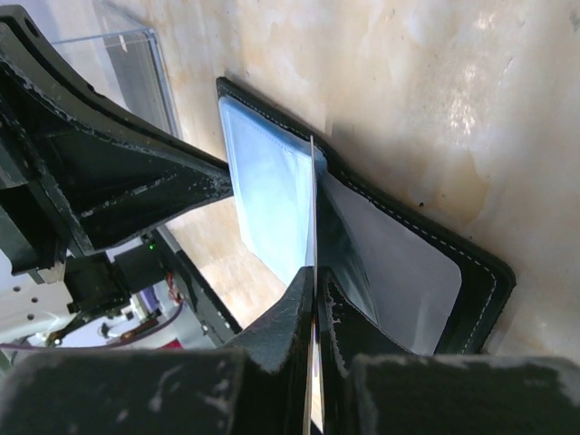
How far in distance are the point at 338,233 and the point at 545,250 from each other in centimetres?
7.0

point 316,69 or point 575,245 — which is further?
point 316,69

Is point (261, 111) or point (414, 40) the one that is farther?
point (261, 111)

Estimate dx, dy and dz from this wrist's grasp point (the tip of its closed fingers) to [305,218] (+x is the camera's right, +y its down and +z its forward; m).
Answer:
(-0.004, -0.021, 0.016)

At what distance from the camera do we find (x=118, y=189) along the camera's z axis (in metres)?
0.197

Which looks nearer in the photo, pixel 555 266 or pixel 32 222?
pixel 555 266

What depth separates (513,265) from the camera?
0.097m

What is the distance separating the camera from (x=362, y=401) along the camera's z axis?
0.032 metres

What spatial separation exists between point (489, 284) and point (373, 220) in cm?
4.2

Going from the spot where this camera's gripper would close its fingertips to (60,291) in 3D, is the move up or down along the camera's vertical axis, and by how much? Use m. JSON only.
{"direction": "down", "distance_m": 0.069}

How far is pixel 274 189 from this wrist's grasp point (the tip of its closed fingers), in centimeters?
4.7

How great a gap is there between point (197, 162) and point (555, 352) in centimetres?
17.3

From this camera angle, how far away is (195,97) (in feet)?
0.795

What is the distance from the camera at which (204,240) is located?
38.0 cm

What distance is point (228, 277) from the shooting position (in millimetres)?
363

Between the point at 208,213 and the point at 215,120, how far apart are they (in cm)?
11.3

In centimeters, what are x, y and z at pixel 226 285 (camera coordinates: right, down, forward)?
(-6.1, 6.6, 38.7)

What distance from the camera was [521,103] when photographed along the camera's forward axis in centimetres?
7.9

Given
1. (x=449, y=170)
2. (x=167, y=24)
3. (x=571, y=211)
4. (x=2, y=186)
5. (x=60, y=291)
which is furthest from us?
(x=60, y=291)

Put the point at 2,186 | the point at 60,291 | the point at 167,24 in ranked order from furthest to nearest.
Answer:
the point at 60,291 > the point at 167,24 > the point at 2,186

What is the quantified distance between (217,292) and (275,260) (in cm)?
23.7

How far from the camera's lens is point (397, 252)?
12.0 centimetres

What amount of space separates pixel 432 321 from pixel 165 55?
0.230m

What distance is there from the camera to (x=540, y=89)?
74 millimetres

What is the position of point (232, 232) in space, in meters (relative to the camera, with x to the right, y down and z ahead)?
(-0.041, 0.011, 0.294)

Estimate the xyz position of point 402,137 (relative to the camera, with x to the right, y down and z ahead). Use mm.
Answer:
(33, -23, 112)

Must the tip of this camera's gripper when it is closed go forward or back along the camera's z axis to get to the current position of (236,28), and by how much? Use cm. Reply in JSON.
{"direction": "forward", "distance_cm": 1.9}
